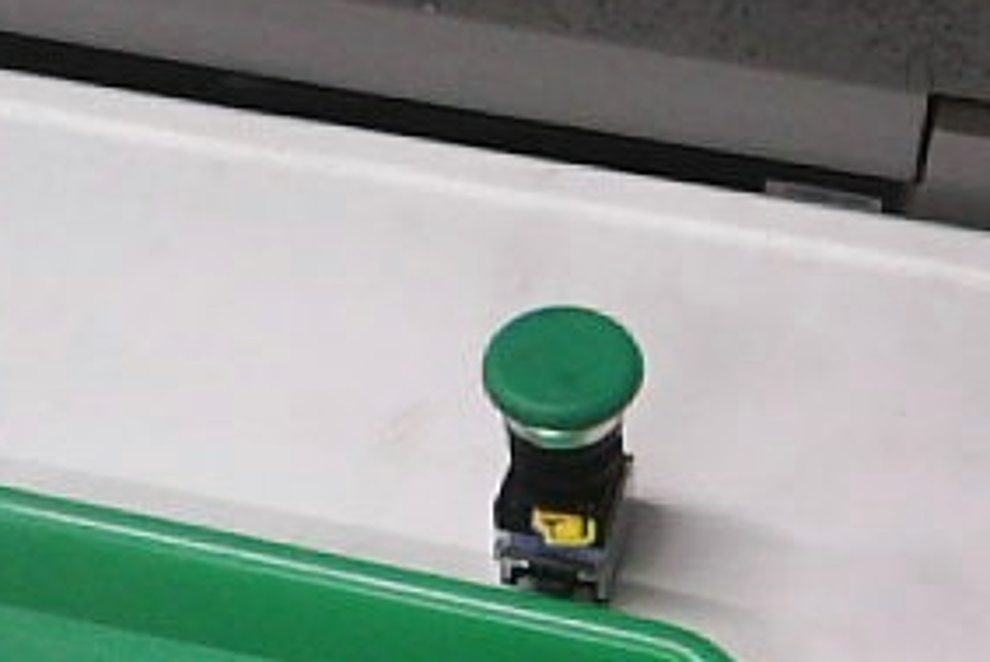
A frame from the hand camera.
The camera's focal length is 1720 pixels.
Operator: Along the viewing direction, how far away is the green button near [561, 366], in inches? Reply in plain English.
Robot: The green button near [561, 366] appears at a camera distance of 15.9 inches.
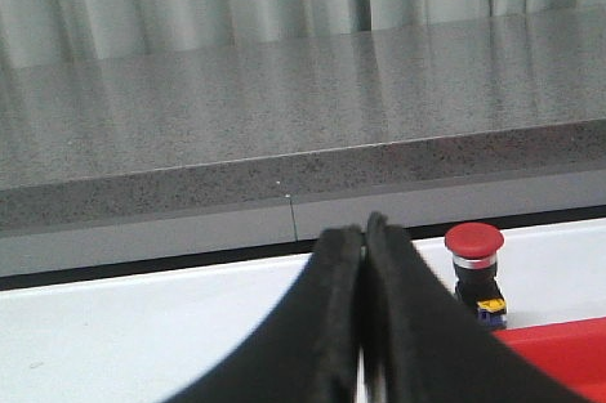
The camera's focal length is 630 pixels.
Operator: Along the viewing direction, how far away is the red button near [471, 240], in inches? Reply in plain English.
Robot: The red button near [471, 240] appears at a camera distance of 16.5 inches.
